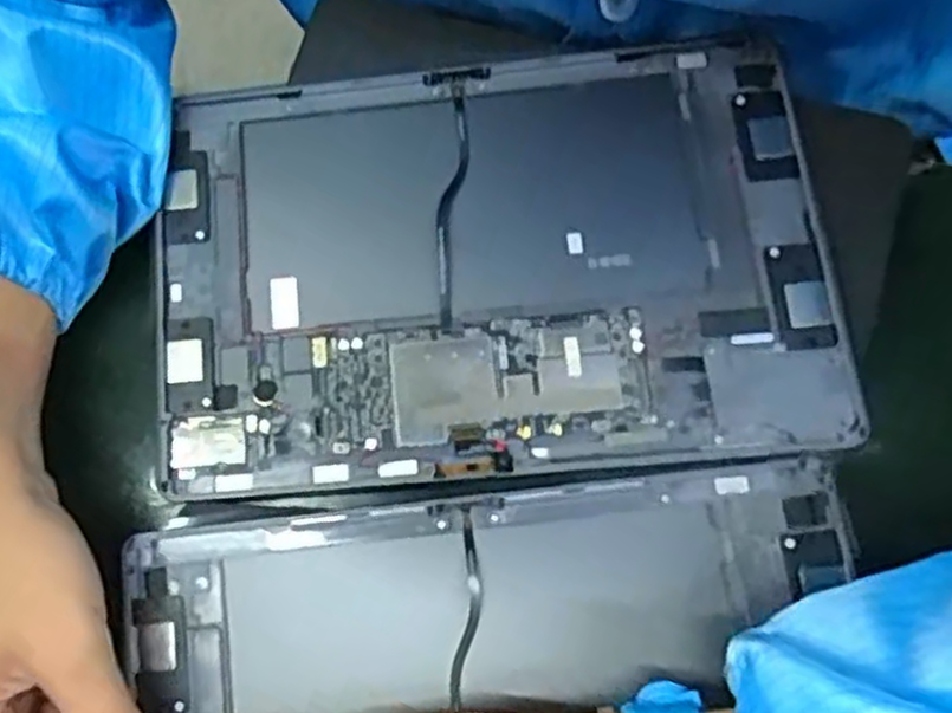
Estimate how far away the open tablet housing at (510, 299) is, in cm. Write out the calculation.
Endpoints: (158, 299), (825, 240)
Actual size ~ 26.2 cm
Size in the image = sqrt((825 - 158)**2 + (299 - 240)**2) = 670 px
Focal length ~ 900 px
Depth = focal length * actual size / size in the image = 900 * 26.2 / 670 = 35.2 cm
